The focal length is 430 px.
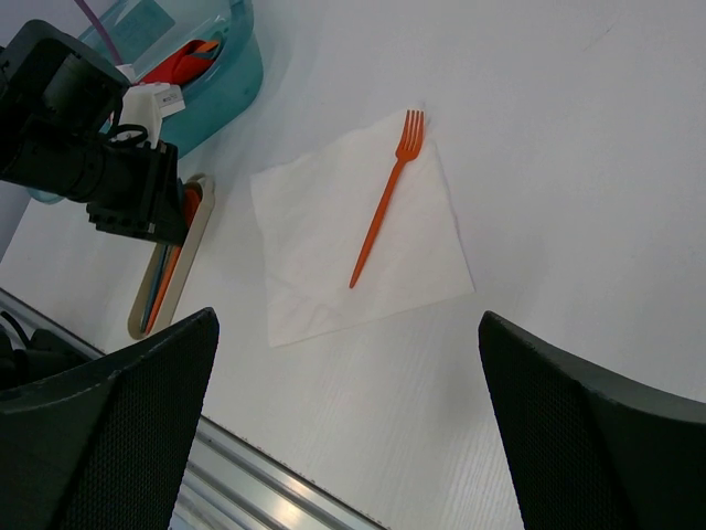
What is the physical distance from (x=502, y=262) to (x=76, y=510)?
324mm

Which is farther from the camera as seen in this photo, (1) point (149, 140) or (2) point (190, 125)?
(2) point (190, 125)

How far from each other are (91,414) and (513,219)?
1.098 ft

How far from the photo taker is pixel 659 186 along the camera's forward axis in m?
0.314

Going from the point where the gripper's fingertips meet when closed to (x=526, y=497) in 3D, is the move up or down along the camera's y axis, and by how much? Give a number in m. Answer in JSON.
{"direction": "down", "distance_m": 0.041}

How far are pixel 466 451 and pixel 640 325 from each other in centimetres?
15.3

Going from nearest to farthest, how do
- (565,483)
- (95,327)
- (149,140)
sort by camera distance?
(565,483)
(149,140)
(95,327)

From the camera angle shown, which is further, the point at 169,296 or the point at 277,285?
the point at 169,296

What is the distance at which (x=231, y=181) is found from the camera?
0.506 metres

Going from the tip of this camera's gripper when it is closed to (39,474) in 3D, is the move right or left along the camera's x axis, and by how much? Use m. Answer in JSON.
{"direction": "left", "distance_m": 0.046}

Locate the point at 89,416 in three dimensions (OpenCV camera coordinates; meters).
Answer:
(-0.048, 0.028, 0.077)

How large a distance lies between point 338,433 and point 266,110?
369 millimetres

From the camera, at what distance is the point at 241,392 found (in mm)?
424

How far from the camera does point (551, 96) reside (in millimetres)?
367

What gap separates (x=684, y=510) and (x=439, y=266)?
0.312m

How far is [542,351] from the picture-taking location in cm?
10.4

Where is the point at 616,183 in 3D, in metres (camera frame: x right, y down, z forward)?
(0.200, -0.062, 0.327)

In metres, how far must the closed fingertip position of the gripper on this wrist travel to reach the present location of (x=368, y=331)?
0.237

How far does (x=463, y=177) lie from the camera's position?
1.253 feet

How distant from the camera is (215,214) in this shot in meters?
0.503

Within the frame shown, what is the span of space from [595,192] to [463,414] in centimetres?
19.9

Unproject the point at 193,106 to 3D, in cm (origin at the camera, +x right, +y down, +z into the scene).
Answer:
(-18.0, -17.7, 48.0)

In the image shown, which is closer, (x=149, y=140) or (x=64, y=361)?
(x=149, y=140)

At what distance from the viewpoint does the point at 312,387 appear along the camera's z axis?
39.2cm

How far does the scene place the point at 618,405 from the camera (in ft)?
0.234

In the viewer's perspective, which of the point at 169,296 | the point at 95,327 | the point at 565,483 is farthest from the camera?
the point at 95,327

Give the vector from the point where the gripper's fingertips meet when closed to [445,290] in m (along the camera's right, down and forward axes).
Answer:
(0.079, 0.004, 0.213)
